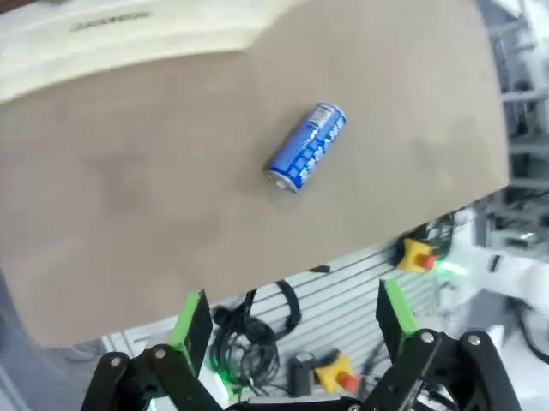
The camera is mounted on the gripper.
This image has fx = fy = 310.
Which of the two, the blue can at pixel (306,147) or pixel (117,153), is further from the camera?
The blue can at pixel (306,147) sits farther back.

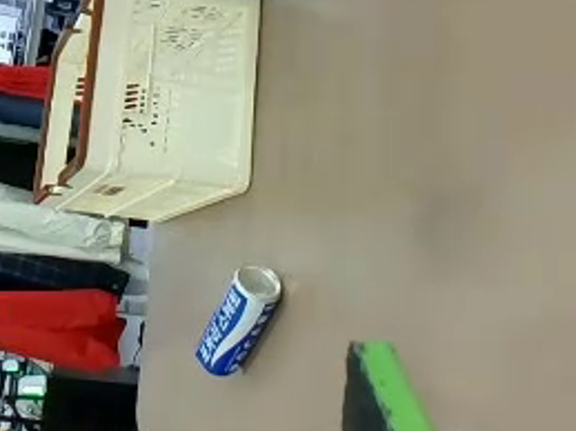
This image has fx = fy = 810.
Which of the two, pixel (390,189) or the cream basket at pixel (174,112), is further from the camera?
The cream basket at pixel (174,112) sits farther back.

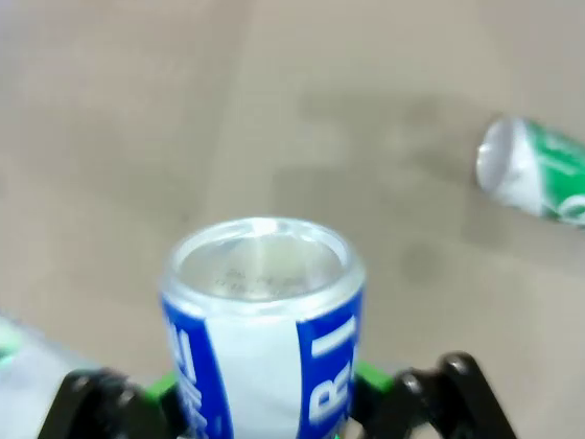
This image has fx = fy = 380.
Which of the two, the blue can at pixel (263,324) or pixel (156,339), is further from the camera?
Pixel (156,339) sits farther back.

